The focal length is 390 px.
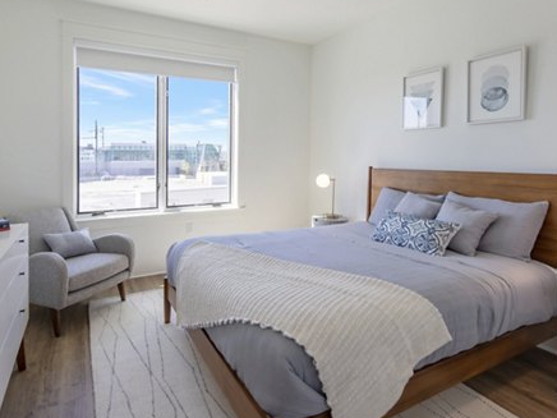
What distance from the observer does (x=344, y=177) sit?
473cm

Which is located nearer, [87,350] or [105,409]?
[105,409]

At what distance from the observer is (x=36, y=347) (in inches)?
103

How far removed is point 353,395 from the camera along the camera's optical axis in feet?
4.83

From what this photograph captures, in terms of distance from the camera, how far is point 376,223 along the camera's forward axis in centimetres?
360

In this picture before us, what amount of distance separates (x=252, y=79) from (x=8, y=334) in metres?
3.80

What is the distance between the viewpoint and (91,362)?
2.42 metres

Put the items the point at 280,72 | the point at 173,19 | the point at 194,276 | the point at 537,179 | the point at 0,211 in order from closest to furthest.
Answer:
the point at 194,276 → the point at 537,179 → the point at 0,211 → the point at 173,19 → the point at 280,72

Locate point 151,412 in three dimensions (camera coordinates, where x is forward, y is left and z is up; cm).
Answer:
(197, 66, -105)

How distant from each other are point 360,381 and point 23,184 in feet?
11.5

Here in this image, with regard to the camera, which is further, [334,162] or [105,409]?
[334,162]

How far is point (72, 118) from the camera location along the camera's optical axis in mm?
3761

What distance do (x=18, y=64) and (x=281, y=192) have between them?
313 centimetres

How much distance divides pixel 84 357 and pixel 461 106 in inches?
136

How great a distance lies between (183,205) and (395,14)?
3007mm

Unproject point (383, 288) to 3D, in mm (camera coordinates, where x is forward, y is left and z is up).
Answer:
(1866, -496, -377)

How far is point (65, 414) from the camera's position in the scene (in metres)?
1.92

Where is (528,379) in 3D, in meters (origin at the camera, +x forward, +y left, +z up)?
(2.40, -1.50, -1.03)

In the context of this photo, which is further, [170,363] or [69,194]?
[69,194]

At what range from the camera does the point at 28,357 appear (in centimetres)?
246

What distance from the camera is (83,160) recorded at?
13.0 feet

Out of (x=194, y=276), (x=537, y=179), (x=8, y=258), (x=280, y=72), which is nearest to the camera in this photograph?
(x=8, y=258)

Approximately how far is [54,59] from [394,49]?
3284 mm
